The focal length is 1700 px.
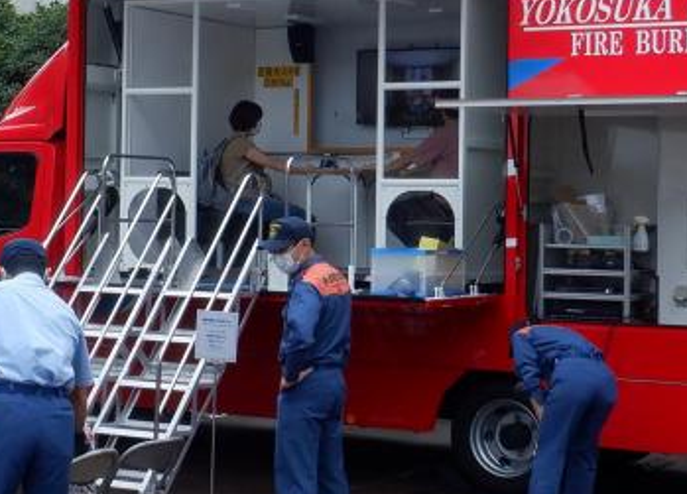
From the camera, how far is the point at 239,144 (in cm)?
1249

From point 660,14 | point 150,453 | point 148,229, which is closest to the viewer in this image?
point 150,453

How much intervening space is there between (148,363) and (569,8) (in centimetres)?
351

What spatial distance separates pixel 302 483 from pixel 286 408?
1.33ft

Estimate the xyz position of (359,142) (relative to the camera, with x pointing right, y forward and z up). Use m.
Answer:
(0.12, 13.22, 0.81)

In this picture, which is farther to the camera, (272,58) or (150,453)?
(272,58)

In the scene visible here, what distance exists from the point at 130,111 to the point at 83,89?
0.40 meters

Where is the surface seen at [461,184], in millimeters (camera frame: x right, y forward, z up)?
(770, 11096, 410)

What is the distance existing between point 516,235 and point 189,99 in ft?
9.74

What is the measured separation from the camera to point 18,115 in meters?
13.0

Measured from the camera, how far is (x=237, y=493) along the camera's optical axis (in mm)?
12010

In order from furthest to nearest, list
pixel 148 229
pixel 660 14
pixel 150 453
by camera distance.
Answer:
pixel 148 229, pixel 660 14, pixel 150 453

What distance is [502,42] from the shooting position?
38.1 ft

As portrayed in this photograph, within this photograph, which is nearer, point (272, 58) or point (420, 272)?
point (420, 272)

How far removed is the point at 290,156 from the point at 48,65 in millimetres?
1933

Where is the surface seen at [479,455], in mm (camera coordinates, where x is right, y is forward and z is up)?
(929, 11592, -1428)

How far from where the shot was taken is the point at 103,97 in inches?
500

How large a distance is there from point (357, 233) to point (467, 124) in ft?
5.52

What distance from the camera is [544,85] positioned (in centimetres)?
1096

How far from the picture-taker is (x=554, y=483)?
977cm

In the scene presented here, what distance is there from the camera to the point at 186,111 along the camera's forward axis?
12880 mm

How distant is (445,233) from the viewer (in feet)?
37.2

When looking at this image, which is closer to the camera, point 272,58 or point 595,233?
point 595,233
